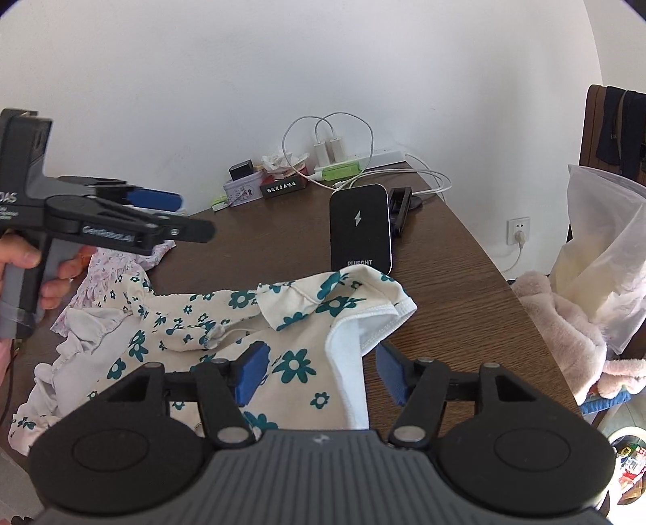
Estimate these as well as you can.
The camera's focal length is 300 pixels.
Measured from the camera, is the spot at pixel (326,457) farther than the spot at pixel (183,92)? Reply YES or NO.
NO

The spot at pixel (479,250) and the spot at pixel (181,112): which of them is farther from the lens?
the spot at pixel (181,112)

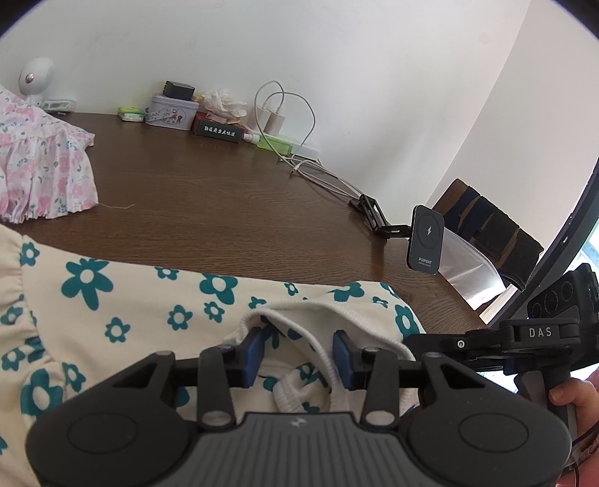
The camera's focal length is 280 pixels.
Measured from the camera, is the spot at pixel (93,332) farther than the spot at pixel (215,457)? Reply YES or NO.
YES

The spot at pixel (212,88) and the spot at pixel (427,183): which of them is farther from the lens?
the spot at pixel (427,183)

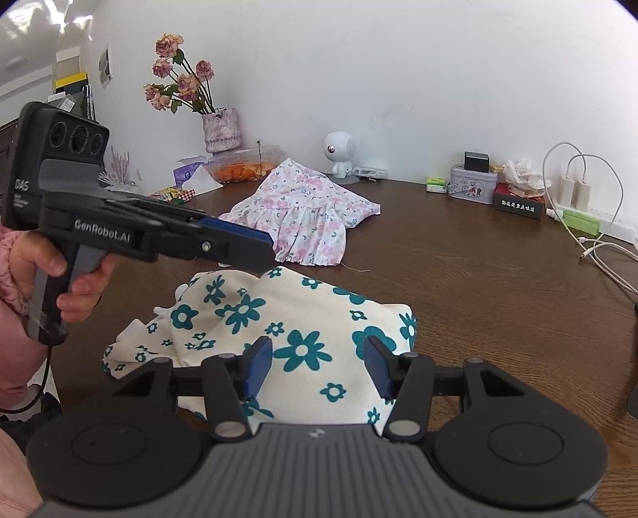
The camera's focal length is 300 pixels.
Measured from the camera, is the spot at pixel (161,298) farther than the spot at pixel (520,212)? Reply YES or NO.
NO

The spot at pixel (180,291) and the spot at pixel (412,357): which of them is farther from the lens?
the spot at pixel (180,291)

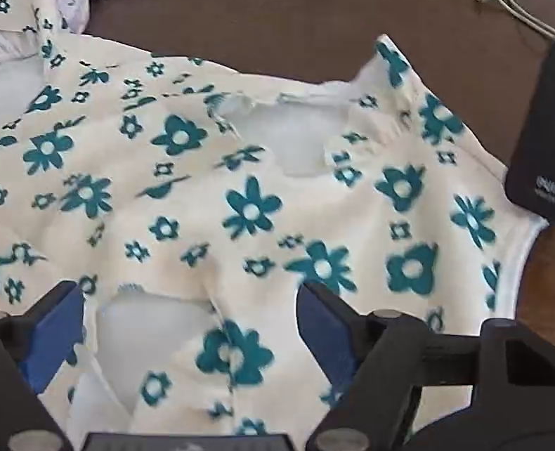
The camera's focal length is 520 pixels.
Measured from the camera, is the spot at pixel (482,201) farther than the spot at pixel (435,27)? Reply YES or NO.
NO

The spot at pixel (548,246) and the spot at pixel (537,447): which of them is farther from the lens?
the spot at pixel (548,246)

